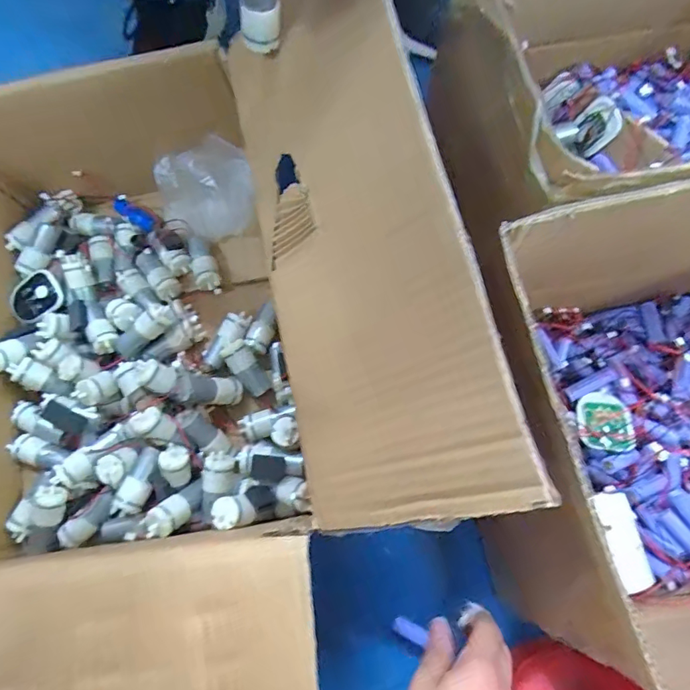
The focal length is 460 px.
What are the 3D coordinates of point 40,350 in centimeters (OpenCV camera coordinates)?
(-31.1, 0.6, 47.3)

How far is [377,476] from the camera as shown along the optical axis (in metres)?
0.279

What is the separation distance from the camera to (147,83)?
1.389 feet

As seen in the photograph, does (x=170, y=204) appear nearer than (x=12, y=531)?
No

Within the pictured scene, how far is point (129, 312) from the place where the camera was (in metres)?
0.490

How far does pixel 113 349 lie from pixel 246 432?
0.163 meters

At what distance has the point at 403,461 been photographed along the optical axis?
265 millimetres

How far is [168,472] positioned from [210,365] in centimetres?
11.7

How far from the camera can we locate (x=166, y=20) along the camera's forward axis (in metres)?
0.632

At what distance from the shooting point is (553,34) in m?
0.512

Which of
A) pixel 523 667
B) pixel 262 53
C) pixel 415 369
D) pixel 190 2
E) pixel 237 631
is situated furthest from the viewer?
pixel 190 2

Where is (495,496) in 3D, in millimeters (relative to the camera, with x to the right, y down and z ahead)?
(75, 75, 230)

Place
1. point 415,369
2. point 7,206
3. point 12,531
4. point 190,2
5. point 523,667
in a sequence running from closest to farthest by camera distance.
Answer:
point 415,369
point 523,667
point 12,531
point 7,206
point 190,2

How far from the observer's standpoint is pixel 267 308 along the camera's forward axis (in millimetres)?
494

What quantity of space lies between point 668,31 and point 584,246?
1.303ft

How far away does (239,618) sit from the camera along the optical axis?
29.7 cm

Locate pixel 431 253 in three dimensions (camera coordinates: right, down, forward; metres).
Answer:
(0.047, -0.050, 0.252)

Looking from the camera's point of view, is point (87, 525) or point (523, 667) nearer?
point (523, 667)

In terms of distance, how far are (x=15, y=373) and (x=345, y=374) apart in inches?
14.63

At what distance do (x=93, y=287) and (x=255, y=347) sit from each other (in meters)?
0.199

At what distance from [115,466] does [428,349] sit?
337mm

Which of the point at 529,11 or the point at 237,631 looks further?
the point at 529,11

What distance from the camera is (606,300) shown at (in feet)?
1.585
